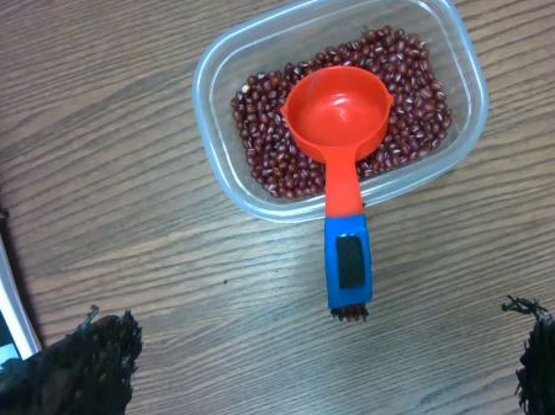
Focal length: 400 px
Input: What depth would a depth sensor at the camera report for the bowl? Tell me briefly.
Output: 234 mm.
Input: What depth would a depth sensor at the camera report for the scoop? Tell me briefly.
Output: 265 mm.
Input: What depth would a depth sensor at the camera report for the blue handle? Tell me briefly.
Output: 199 mm.
